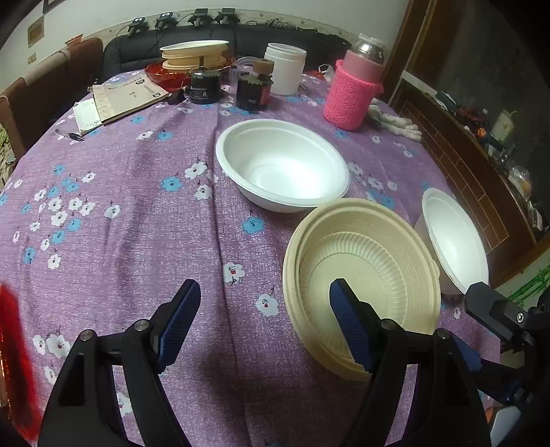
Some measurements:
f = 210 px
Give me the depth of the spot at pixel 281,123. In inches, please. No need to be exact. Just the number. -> 9
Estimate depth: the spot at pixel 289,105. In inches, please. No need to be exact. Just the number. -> 14
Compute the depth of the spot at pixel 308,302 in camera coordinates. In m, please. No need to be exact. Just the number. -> 0.16
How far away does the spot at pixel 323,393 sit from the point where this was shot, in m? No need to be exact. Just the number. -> 0.12
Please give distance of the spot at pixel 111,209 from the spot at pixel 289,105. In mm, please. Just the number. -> 340
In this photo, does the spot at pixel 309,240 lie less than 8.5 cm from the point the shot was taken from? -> no
